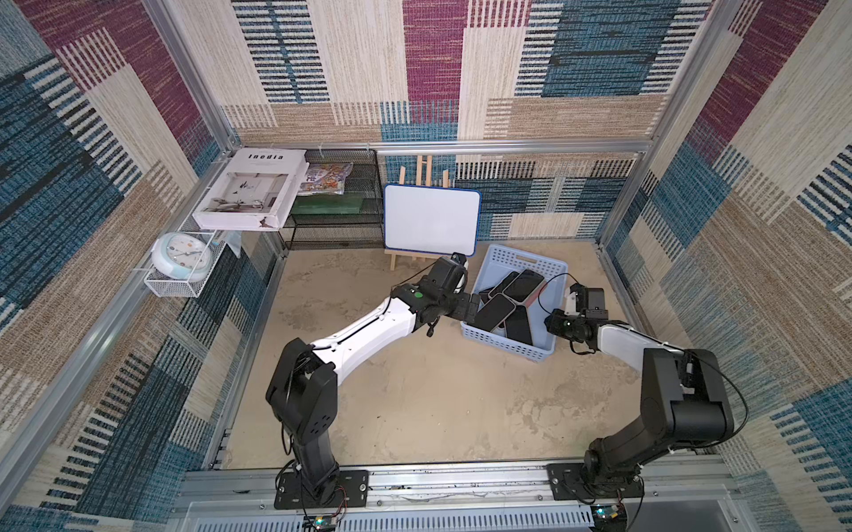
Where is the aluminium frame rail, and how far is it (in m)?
(498, 498), 0.738 m
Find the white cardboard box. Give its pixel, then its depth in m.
(257, 188), 0.766 m
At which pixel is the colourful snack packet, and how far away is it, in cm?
(329, 179), 85.8 cm
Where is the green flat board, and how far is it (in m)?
(352, 203), 1.029 m
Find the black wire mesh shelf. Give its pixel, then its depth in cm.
(353, 220), 117.0 cm
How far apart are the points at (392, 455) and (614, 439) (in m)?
0.477
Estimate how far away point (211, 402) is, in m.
0.861
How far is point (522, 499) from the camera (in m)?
0.744
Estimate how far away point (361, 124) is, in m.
0.917
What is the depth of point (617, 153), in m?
1.005
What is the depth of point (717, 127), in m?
0.766
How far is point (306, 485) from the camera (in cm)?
62.9
